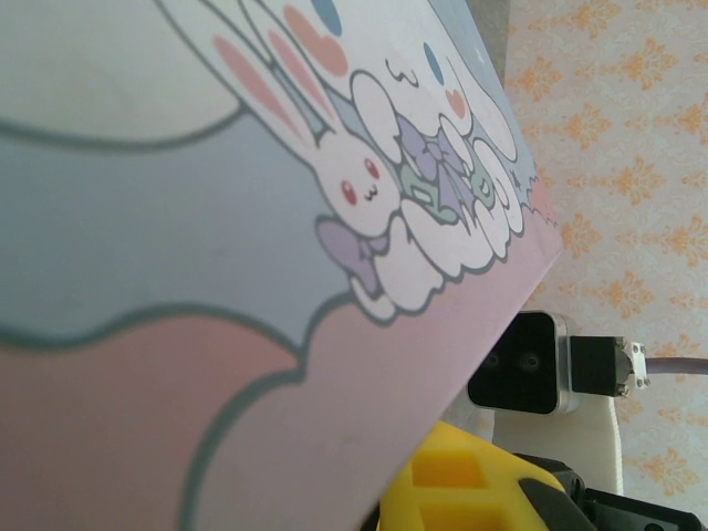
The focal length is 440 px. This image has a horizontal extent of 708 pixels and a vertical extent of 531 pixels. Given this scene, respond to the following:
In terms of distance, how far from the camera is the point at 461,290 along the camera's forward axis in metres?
0.082

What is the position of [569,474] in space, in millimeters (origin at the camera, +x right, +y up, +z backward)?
(69, -65, -135)

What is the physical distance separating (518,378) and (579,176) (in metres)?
0.484

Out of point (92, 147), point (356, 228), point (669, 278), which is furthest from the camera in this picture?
point (669, 278)

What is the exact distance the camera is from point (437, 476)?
0.219 ft

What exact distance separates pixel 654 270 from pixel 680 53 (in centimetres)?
25.8

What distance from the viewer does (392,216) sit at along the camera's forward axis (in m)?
0.073

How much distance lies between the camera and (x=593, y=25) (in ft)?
1.819

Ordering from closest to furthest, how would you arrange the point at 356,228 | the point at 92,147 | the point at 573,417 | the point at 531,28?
1. the point at 92,147
2. the point at 356,228
3. the point at 573,417
4. the point at 531,28

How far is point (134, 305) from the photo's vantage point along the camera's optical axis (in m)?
0.041

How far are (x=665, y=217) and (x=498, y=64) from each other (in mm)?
276

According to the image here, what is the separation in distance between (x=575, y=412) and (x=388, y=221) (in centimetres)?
15.2

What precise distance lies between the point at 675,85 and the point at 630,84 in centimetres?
4.7

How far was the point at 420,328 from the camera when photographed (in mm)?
70

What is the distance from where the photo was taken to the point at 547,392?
0.566 feet

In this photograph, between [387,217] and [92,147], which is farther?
[387,217]

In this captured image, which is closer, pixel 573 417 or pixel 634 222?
pixel 573 417

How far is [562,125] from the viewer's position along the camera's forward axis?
1.897 feet

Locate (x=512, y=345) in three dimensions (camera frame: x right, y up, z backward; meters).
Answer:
(0.070, -0.034, -0.185)

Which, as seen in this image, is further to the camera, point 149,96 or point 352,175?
point 352,175

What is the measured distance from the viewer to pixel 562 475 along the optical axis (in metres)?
0.132

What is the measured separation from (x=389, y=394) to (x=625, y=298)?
60.0 centimetres

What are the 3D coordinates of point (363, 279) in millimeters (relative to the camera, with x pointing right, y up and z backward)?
(2, -2, -63)
